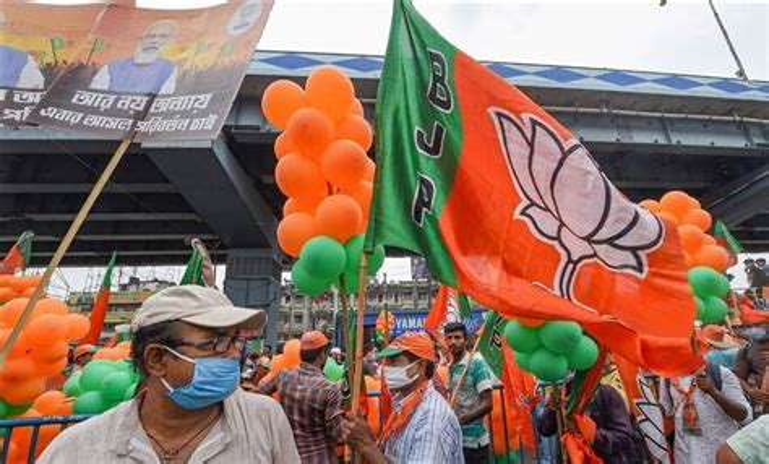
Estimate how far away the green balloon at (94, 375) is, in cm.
391.6
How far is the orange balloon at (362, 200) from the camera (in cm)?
327.9
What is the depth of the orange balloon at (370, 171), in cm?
339.5
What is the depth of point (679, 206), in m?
4.492
